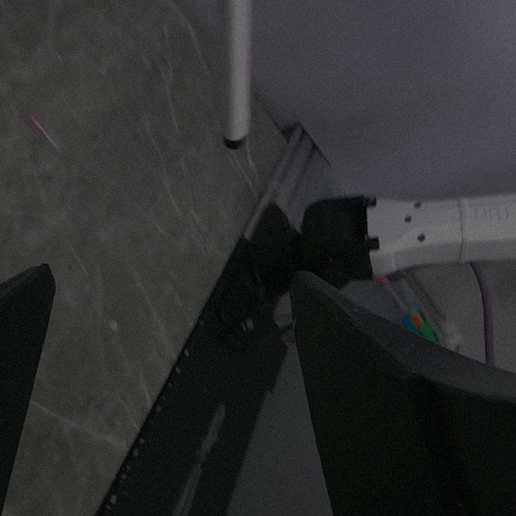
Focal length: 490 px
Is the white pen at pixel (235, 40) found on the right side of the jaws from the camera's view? yes
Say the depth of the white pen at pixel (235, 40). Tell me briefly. Looks like 188mm.
